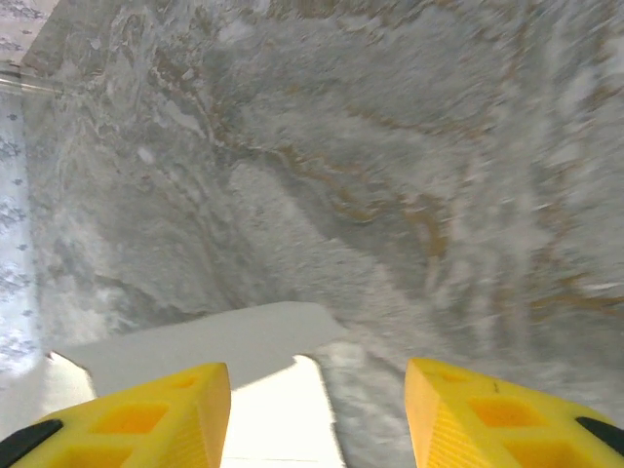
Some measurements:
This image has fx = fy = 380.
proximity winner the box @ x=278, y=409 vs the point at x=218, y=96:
the box @ x=278, y=409
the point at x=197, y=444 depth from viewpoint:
3 inches
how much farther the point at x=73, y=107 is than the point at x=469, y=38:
13 inches
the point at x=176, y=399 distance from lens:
3 inches
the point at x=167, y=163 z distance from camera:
13 inches
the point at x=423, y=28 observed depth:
7 inches
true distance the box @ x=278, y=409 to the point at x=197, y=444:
7 inches
